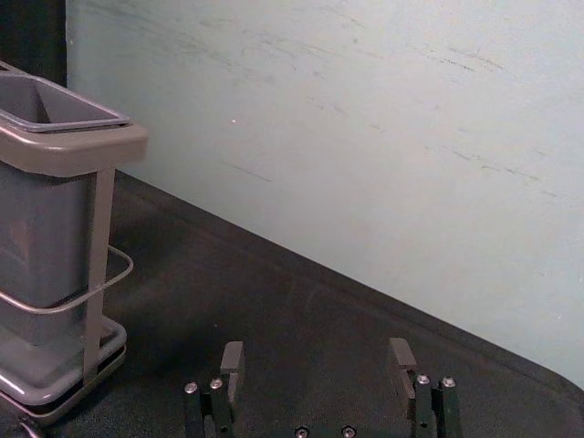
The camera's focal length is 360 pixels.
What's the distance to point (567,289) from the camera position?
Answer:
It's roughly 24.4 inches from the lens.
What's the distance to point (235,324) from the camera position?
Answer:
It's roughly 12.2 inches from the lens.
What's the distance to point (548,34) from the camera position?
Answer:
It's roughly 20.0 inches from the lens.
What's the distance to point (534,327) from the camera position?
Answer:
It's roughly 26.2 inches from the lens.
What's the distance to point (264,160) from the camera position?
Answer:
It's roughly 28.7 inches from the lens.
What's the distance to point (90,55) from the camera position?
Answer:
It's roughly 30.0 inches from the lens.
